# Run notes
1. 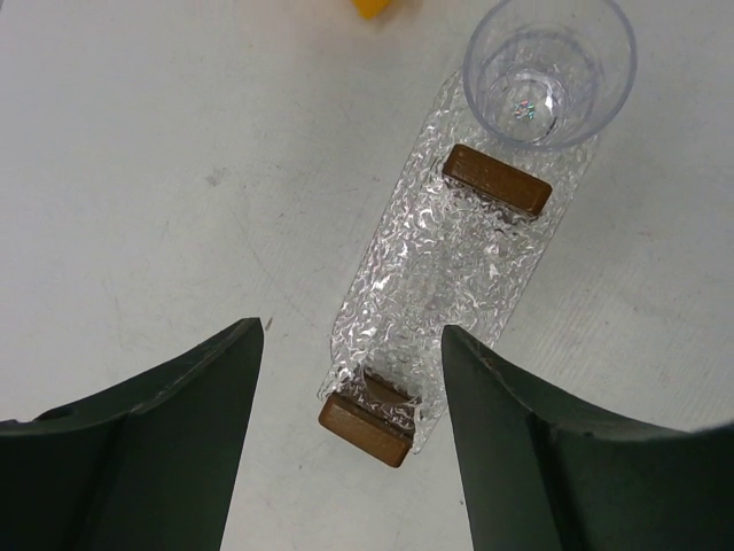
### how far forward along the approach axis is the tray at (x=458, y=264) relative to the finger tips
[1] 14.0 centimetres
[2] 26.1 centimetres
1

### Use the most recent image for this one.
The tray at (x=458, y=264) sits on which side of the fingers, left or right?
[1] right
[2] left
1

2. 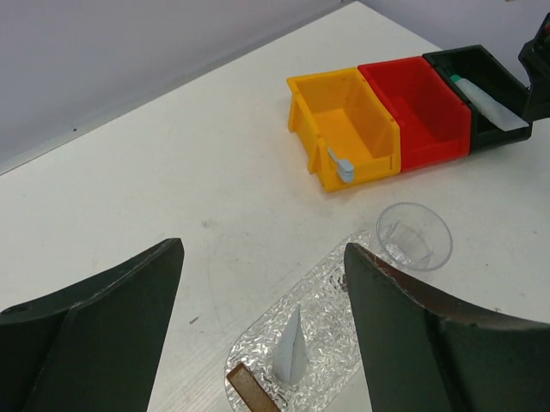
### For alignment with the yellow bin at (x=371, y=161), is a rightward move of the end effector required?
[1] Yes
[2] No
1

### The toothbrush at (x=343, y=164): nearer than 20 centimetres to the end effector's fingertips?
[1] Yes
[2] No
2

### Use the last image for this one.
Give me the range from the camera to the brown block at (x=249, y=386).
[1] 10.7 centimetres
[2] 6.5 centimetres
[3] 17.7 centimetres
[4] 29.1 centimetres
4

